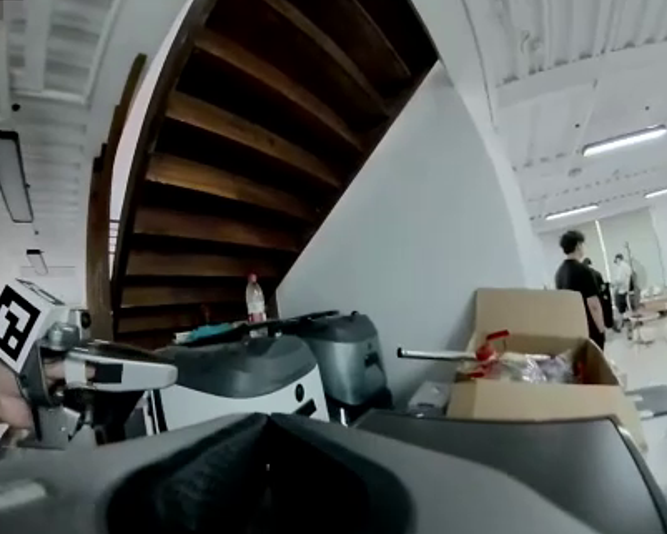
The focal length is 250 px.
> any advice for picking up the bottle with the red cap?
Grip it gently around the body and keep it upright, since it looks like thin plastic that could crush or tip.
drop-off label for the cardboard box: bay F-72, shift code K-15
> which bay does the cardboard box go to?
The cardboard box goes to bay F-72.
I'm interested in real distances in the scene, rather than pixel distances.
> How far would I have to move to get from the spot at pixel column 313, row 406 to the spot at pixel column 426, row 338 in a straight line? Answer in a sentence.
I'd say 101.0 centimetres.
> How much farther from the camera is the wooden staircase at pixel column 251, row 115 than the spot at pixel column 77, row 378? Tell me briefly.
Estimated 98.0 centimetres.
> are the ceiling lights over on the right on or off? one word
On
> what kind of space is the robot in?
It's a large indoor workspace with white walls and a white ceiling.
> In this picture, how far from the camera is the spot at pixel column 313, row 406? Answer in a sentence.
I'd say 70.6 centimetres.
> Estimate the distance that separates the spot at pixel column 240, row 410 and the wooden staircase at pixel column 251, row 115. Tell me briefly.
About 126.5 centimetres.
